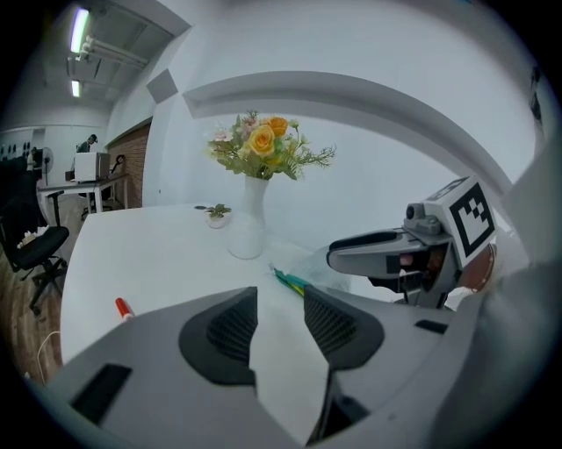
- pixel (335, 220) distance from viewpoint: 621 millimeters
- pixel (266, 216) distance from viewpoint: 726 millimeters
- pixel (316, 151) ↔ pixel (239, 255) distance: 571 millimeters
- pixel (224, 295) depth estimate: 91 millimeters
- range to pixel (256, 207): 299 millimeters
- pixel (224, 295) ↔ pixel (335, 220) distance: 614 millimeters
- pixel (316, 151) distance from viewpoint: 579 millimeters
